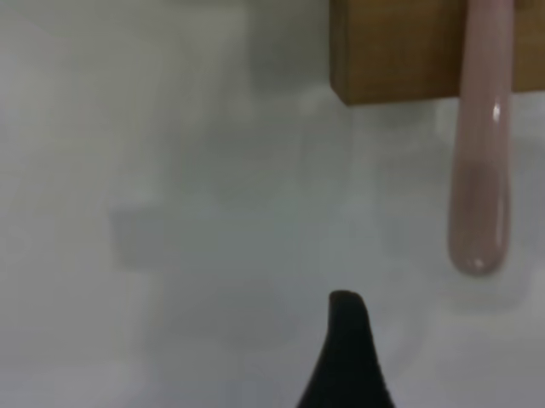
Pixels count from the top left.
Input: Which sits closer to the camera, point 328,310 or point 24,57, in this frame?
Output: point 24,57
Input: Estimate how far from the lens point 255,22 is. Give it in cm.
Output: 15.7
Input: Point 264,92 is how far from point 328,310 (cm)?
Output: 8.3
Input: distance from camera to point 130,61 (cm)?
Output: 16.0
